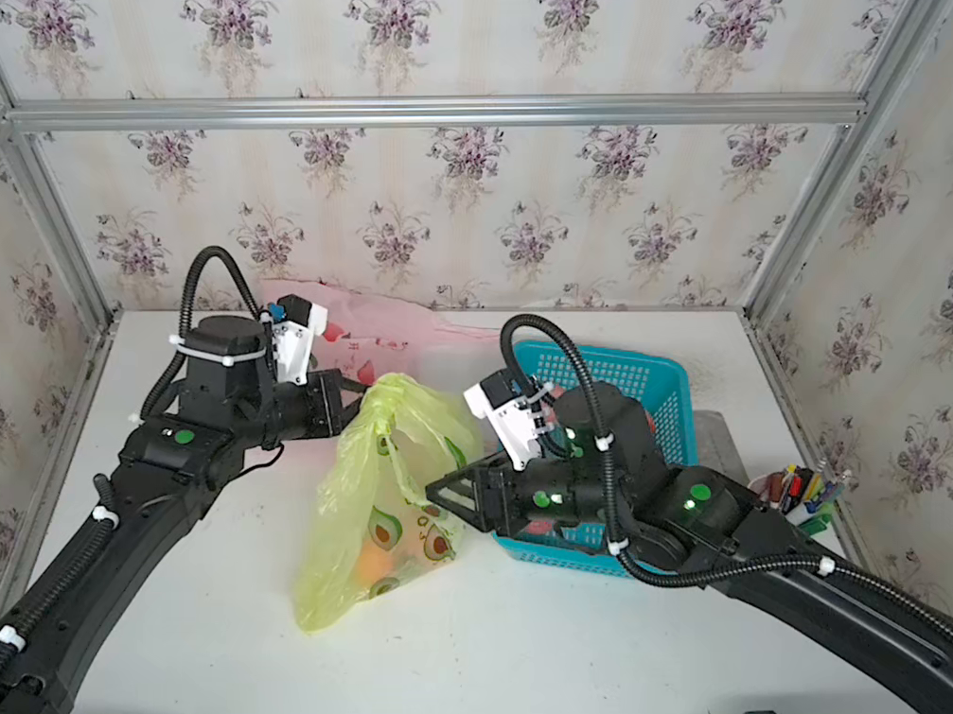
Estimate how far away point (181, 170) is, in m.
1.049
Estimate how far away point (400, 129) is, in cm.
101.6
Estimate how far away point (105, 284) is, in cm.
119.6
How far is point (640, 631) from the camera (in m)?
0.871
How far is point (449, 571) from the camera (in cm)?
90.4
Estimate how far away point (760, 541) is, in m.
0.498
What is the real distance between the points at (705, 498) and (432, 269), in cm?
75.3
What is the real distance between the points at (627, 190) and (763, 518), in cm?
71.6
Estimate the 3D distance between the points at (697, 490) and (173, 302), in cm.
97.4
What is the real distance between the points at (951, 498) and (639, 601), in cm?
40.4
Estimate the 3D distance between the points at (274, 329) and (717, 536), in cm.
43.8
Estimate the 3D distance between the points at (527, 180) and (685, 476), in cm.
65.6
